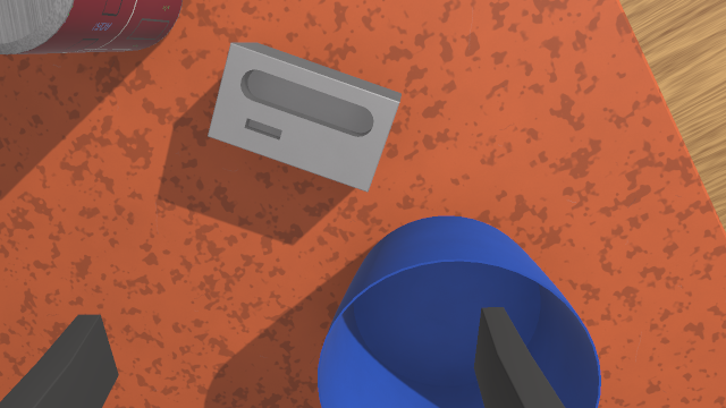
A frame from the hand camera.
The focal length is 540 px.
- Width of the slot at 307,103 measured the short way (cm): 1.6 cm
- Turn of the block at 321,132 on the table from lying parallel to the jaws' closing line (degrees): 19 deg
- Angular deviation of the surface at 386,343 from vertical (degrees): 90 deg
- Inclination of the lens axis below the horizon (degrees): 73 deg
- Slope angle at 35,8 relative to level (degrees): 0 deg
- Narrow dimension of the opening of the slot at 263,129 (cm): 0.5 cm
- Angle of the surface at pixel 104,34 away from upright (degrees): 0 deg
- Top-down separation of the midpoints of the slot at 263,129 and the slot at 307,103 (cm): 2.7 cm
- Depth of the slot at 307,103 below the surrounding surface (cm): 1.2 cm
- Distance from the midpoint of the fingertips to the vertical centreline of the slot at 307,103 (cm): 5.1 cm
